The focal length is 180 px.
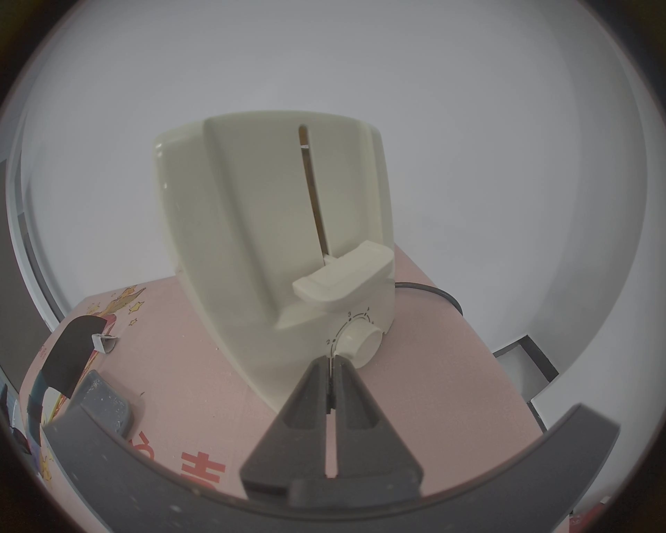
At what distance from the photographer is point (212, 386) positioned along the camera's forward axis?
0.395 ft

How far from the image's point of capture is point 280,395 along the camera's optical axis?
0.09 m

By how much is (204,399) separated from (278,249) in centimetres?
15.2

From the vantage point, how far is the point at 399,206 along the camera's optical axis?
30.4 cm

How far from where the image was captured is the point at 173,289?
0.938 ft

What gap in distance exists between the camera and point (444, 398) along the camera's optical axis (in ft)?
0.31

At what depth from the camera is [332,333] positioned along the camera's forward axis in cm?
9.3

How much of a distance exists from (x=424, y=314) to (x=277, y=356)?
0.15m

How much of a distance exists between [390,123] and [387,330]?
11.95 inches

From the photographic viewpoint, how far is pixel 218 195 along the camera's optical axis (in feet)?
0.16

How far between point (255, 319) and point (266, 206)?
4.3cm

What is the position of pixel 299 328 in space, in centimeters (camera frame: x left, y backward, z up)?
(1.5, -7.8, -2.8)

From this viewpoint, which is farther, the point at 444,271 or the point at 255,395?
the point at 444,271

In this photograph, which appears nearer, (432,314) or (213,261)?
(213,261)

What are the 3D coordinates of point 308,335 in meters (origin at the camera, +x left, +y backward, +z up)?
(0.011, -0.083, -0.033)

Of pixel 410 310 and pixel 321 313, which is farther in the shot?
pixel 410 310

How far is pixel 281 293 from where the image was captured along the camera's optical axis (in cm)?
7.3

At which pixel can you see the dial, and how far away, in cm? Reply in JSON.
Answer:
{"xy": [364, 341], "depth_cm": 9.4}
